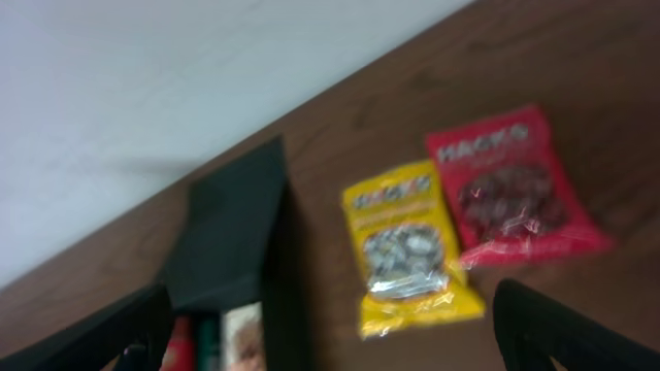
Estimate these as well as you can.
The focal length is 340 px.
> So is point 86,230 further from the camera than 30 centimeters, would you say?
yes
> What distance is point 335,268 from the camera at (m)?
around 0.368 meters
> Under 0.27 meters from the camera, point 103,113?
no
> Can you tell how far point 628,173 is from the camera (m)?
around 0.274 meters
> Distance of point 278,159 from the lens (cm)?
around 46.9 centimeters
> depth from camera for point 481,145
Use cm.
around 33.8 centimeters
